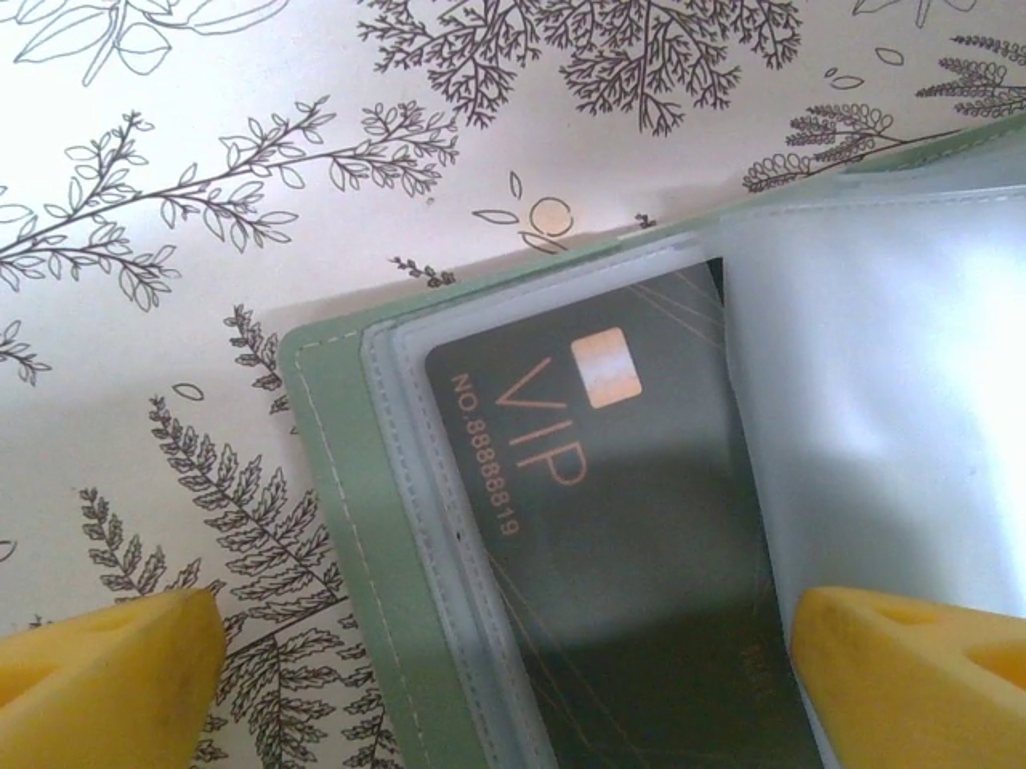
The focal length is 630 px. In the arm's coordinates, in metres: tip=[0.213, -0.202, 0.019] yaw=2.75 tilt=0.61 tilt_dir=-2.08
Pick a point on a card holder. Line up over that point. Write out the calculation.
Card holder: at (342, 529)
Where the gripper would land: (530, 613)
Error right in the image ≈ -0.028 m
Error up in the image ≈ 0.012 m
Image right, in the arm's axes = (cos(yaw), sin(yaw)) = (cos(2.75), sin(2.75)) = (-0.924, 0.382)
Image up, in the arm's axes = (-sin(yaw), cos(yaw)) = (-0.382, -0.924)
Move = error right × image right + error up × image up = -0.028 × (-0.924, 0.382) + 0.012 × (-0.382, -0.924) = (0.021, -0.022) m
Goal = tip + move = (0.213, -0.202) + (0.021, -0.022) = (0.234, -0.224) m
Distance to move = √(0.021² + (-0.022)²) = 0.030 m
Lined up to begin with (within 0.02 m)? 0.030 ≥ 0.02, so no
